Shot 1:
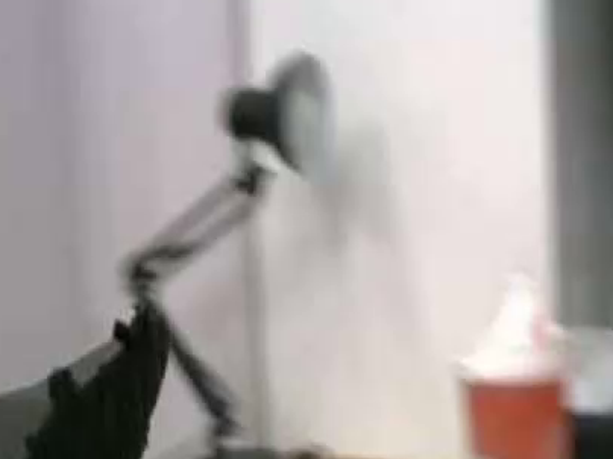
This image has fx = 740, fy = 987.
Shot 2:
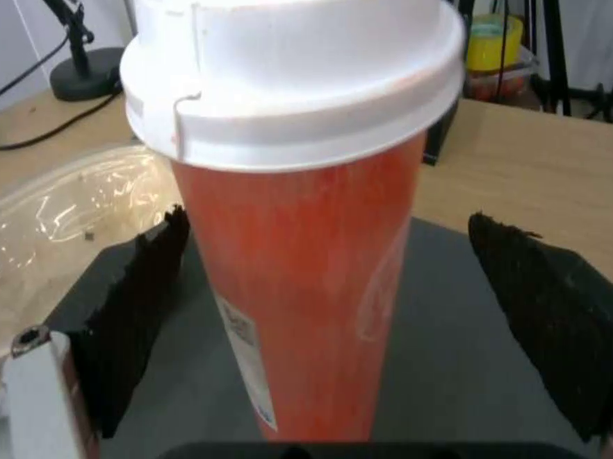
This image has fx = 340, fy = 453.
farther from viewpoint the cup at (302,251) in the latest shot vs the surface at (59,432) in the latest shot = the cup at (302,251) in the latest shot
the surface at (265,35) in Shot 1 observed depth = 1.3 m
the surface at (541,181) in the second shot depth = 0.4 m
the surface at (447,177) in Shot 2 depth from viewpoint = 0.4 m
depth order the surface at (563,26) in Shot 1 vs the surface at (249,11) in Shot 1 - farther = the surface at (249,11) in Shot 1
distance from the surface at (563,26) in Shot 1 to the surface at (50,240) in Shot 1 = 0.9 m
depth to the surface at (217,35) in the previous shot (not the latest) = 1.3 m
